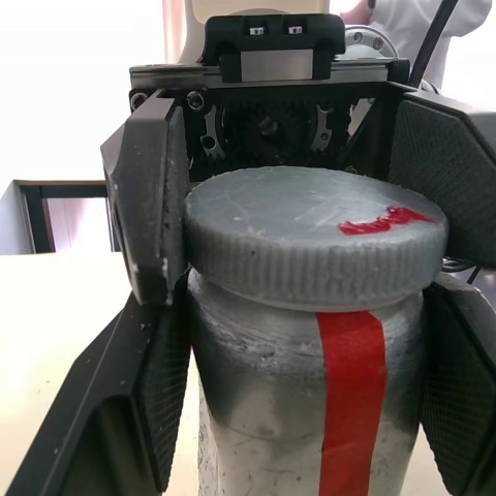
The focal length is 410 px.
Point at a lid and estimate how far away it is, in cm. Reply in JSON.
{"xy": [311, 234], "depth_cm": 6.1}
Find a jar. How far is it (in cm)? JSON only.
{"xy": [318, 413], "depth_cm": 6.7}
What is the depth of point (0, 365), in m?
0.334
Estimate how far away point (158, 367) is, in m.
0.068
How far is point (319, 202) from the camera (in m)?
0.074
